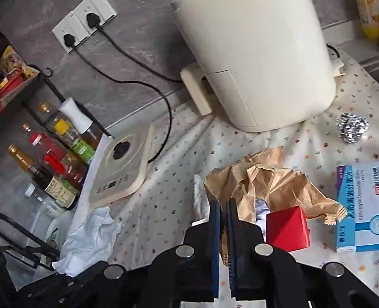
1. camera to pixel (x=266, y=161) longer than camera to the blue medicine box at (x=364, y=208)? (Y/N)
Y
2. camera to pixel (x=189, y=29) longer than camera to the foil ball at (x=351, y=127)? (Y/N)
Y
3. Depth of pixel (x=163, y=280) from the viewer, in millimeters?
65 millimeters, roughly.
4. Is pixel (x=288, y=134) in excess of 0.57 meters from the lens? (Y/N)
N
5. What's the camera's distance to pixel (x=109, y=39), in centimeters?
Its depth is about 49.1 centimeters.
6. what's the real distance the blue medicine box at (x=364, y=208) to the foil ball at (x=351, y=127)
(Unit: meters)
Straight line: 0.110 meters.
